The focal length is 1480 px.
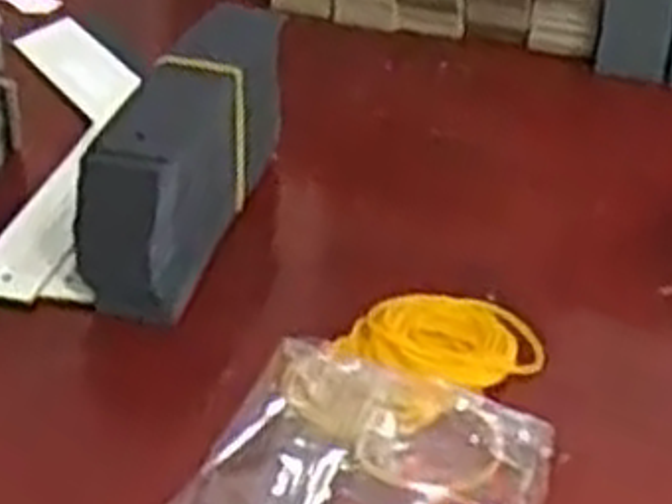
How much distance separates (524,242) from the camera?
0.74 metres

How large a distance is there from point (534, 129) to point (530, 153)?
1.2 cm

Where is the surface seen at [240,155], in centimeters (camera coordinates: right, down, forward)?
(-3.8, -3.8, 58.5)

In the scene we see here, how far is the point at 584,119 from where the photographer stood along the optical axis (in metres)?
0.73

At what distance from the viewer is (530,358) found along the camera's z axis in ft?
1.74

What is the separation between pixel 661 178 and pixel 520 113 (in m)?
0.07

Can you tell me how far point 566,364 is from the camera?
0.73 meters

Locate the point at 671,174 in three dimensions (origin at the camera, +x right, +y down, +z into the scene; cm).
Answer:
(16.1, -3.7, 72.7)

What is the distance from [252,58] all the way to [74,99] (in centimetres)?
9.9

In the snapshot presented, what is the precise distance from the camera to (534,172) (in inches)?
28.98

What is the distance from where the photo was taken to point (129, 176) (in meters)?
0.52

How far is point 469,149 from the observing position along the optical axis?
2.402 feet

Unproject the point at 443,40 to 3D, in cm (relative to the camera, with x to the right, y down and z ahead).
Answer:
(5.1, -10.1, 71.7)

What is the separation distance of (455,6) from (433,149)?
0.227ft

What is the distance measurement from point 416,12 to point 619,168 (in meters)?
0.12

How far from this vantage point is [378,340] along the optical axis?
52.6 centimetres

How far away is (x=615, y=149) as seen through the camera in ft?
2.40

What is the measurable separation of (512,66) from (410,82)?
50 mm
